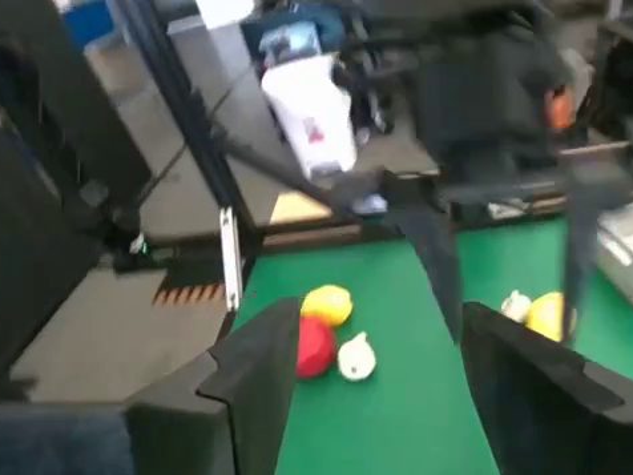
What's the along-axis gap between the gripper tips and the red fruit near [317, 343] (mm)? 328 millimeters or so.
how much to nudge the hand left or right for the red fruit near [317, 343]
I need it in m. Around 0.041 meters to the left.
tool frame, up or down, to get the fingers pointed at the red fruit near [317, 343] The gripper should go down.
